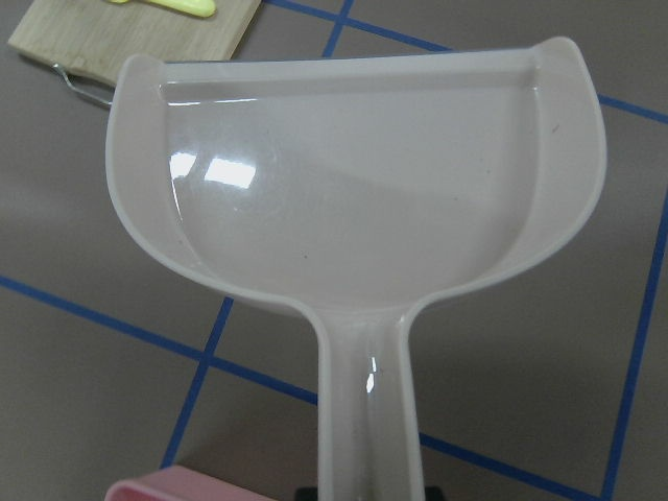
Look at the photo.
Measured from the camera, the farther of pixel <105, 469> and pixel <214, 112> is pixel <105, 469>.
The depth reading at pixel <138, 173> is 209 mm.
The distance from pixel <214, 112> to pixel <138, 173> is 63 mm.
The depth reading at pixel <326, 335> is 148 mm.
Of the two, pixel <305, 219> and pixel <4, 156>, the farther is pixel <4, 156>.
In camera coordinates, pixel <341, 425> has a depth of 142 mm.
